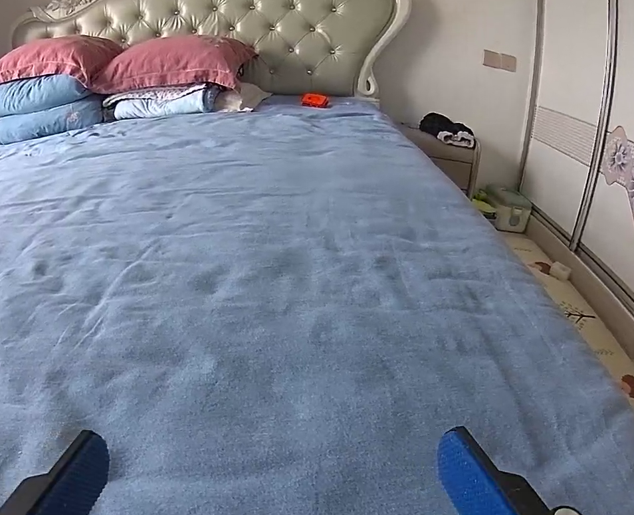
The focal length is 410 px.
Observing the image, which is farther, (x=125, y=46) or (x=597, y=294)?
(x=125, y=46)

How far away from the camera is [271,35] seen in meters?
1.739

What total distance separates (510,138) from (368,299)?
2.132 meters

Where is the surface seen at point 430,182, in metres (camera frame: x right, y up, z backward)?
(0.203, 0.137, -0.703)

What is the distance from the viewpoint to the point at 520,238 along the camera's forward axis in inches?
76.01

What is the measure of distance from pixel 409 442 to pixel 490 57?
2.218m

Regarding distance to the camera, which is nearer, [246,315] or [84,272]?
[246,315]

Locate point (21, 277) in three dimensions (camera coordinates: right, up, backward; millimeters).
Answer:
(-309, -10, -350)

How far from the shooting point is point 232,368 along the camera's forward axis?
0.817ft

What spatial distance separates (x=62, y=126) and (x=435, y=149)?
1586 millimetres

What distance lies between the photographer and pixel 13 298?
0.309 m

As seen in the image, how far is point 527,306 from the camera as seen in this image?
0.362 m

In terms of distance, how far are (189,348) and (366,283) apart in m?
0.172

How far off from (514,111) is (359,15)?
96.9 centimetres

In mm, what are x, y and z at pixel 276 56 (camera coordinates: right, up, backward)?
(-166, 968, -1780)

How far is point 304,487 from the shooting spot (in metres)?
0.173

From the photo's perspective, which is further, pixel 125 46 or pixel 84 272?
pixel 125 46

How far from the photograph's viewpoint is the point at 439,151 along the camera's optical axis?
1.738 meters

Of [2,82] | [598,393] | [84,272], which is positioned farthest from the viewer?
[2,82]

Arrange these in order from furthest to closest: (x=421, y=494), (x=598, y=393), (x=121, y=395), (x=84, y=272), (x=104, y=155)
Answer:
(x=104, y=155) → (x=84, y=272) → (x=598, y=393) → (x=121, y=395) → (x=421, y=494)

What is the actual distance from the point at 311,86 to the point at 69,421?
188.6cm

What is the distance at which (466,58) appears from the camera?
1.872 meters

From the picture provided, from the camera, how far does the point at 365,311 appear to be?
0.322 metres
